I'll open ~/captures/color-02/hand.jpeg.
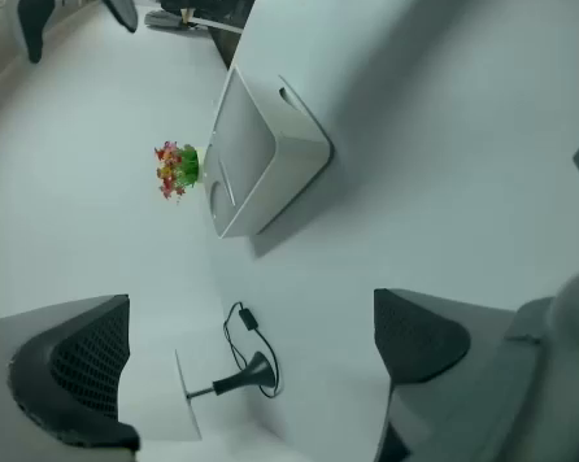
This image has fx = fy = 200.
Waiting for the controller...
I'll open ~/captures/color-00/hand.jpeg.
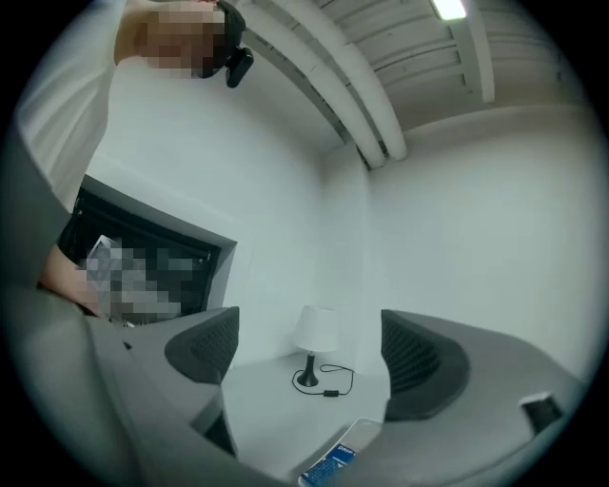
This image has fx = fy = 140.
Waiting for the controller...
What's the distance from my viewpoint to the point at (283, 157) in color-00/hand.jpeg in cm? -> Approximately 102.7 centimetres.
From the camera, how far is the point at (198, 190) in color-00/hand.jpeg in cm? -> About 57.3 centimetres.
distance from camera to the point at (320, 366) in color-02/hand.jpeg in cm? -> Approximately 30.2 centimetres.
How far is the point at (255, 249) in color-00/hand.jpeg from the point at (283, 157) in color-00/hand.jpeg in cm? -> 76.0 centimetres
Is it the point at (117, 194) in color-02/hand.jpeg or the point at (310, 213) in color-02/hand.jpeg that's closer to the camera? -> That's the point at (310, 213) in color-02/hand.jpeg.
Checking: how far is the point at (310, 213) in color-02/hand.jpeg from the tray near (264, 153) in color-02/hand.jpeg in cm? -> 11.4 centimetres
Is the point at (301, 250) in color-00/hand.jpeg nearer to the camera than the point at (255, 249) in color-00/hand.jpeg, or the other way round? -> Should be the point at (255, 249) in color-00/hand.jpeg.
